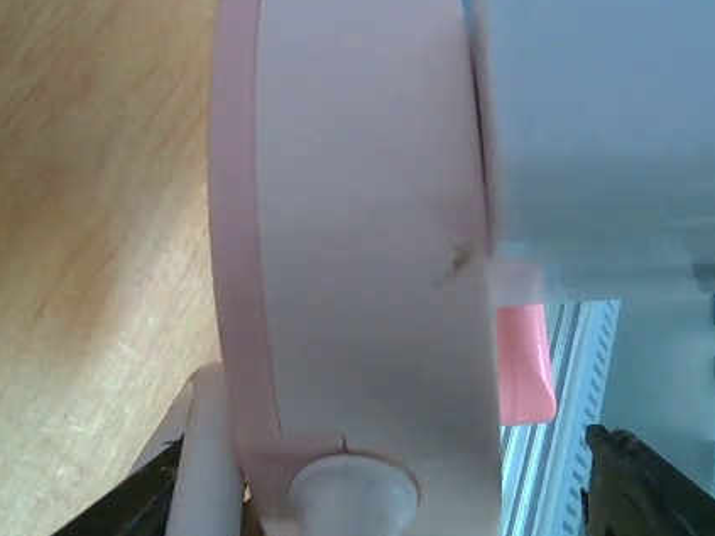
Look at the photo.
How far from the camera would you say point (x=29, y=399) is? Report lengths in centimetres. 18.2
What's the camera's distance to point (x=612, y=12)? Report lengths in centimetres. 6.3
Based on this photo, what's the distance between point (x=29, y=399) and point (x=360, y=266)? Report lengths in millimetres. 148
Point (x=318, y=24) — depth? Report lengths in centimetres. 7.3
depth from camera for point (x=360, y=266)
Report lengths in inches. 2.6
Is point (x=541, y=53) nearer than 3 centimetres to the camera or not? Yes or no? no
